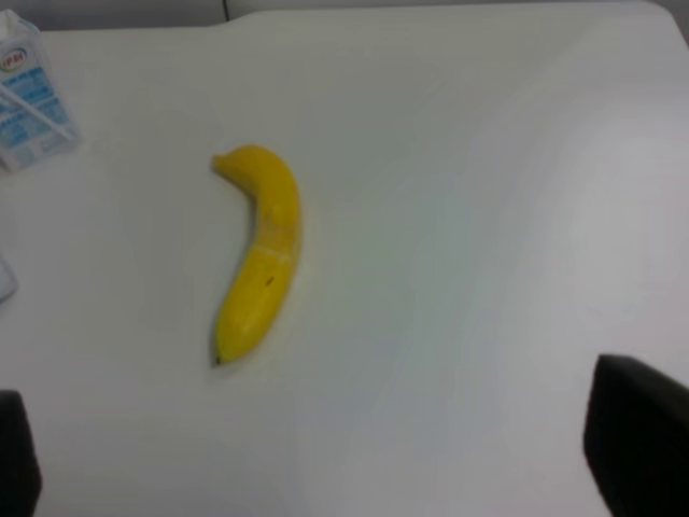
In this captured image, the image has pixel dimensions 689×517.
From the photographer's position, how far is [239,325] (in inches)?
15.60

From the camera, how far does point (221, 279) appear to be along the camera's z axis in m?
0.448

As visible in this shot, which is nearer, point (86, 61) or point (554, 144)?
point (554, 144)

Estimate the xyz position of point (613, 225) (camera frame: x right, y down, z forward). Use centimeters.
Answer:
(18.4, -3.3, 46.8)

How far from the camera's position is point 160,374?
40.8 cm

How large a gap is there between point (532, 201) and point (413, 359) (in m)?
0.157

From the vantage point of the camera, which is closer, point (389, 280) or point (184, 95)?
point (389, 280)

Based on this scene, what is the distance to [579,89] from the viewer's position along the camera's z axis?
21.64 inches

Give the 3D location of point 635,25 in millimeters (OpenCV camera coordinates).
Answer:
(254, -221, 597)

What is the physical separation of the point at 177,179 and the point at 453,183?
209mm

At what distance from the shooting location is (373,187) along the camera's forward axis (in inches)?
19.40

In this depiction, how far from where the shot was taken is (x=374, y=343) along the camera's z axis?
0.418 meters

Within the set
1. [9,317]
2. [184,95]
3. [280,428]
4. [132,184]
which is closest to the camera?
[280,428]

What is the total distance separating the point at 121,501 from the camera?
0.365 m

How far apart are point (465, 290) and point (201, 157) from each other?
9.03 inches

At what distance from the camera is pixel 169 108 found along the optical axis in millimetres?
546

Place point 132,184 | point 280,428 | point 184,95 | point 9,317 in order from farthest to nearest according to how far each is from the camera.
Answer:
1. point 184,95
2. point 132,184
3. point 9,317
4. point 280,428

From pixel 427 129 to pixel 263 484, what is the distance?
0.301m

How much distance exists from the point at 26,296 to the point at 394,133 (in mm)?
292

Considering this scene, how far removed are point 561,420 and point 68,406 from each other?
291 millimetres

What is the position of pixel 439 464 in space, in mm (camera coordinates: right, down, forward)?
(50, 108, 373)

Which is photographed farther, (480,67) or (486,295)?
(480,67)

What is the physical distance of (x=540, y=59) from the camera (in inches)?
22.54
